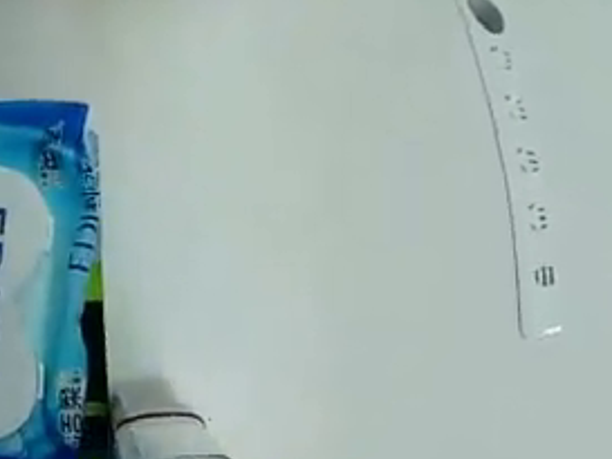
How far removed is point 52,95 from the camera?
20.4 centimetres

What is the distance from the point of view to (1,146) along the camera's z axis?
16.1 cm

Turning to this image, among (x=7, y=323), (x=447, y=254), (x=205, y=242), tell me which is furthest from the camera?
(x=447, y=254)

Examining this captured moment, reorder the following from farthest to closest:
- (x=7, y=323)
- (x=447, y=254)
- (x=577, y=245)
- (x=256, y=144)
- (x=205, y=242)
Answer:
(x=577, y=245)
(x=447, y=254)
(x=256, y=144)
(x=205, y=242)
(x=7, y=323)

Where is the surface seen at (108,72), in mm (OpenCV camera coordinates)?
(-96, -83, 218)

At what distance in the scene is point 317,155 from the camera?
0.842ft

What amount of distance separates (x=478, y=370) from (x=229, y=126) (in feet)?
0.690

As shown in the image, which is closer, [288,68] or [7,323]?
[7,323]

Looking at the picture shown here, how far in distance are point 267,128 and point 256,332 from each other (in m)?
0.106

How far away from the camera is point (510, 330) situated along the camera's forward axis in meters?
0.298

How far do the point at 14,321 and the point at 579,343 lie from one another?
38.8 centimetres

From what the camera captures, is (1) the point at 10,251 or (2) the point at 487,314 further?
(2) the point at 487,314

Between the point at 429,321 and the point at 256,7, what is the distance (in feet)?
0.683

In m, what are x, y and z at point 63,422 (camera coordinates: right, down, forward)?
(-0.089, 0.074, 0.151)

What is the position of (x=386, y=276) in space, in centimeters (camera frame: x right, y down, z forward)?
(4.6, 2.5, 26.1)

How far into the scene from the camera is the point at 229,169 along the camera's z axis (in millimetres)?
235

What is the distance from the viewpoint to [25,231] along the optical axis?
159mm

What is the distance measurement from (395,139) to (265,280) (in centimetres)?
12.0

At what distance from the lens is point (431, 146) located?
293mm

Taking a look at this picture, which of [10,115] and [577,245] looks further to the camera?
[577,245]

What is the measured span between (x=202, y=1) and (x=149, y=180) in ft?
0.380

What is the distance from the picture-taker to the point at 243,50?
25.2 centimetres

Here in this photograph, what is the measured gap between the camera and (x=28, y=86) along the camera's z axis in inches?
7.87
